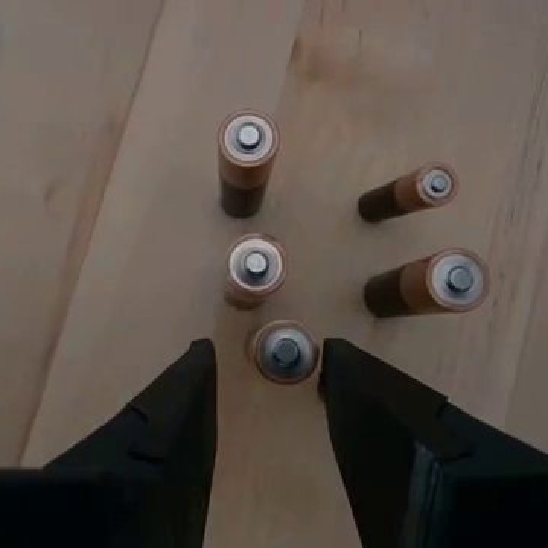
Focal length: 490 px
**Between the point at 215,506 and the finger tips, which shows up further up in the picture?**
the finger tips

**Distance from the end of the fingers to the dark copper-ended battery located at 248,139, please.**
5.0 cm

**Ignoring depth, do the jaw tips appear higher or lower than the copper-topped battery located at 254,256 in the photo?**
lower

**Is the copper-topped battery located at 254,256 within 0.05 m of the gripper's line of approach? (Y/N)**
Y

